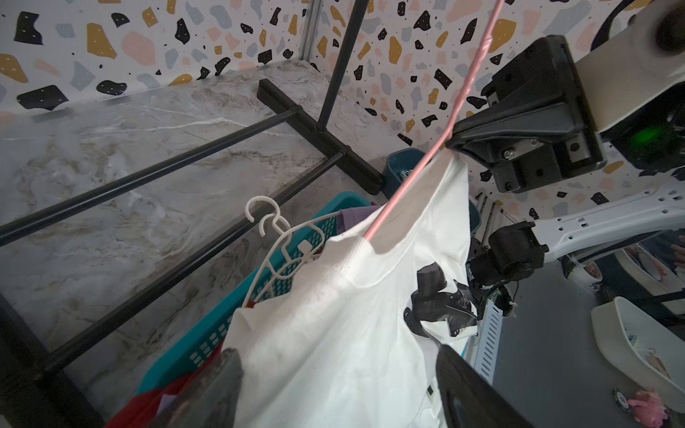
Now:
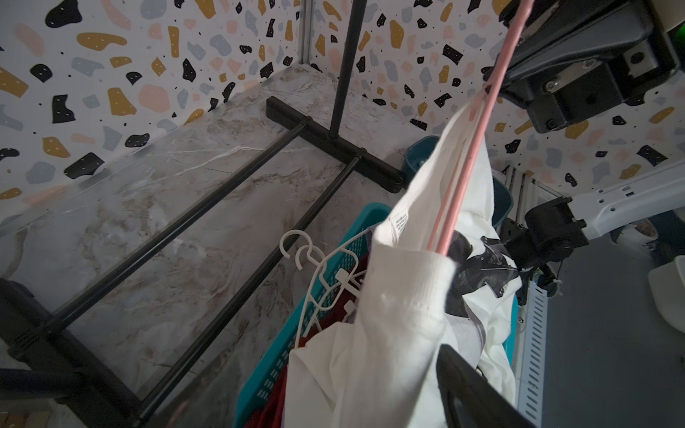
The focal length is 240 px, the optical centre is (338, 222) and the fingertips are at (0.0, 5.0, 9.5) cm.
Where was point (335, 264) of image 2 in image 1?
[301, 239]
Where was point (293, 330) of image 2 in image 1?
[242, 294]
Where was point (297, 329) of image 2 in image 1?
[247, 293]
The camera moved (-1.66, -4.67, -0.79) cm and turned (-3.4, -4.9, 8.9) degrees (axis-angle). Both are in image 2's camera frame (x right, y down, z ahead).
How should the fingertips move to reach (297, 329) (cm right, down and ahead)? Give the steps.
Same point in image 1: (247, 293)
Lens distortion: small
With the camera's turn undone = (247, 293) rotated by (3.4, 4.9, -8.9) degrees = (281, 287)
Disparity in y = 287 - 329 = -42 px
Pixels from centre = 287 - 222 = 65 px
Depth = (focal length · move down - pixels from centre · move ahead) / disparity = (240 · (-4.67) - 65 · (-0.79)) / (-42) = (-1120.8 - (-51.35)) / (-42) = -1069.45 / (-42) = 25.5 cm
Right of the camera ≈ -4.3 cm
Down from the camera ≈ 10.5 cm
Offset = (right, down, depth) - fingertips = (-4.3, 10.5, 25.5) - (0.0, 5.0, 9.5) = (-4.3, 5.5, 16.0) cm
Would closing now pinch that exact spot? no
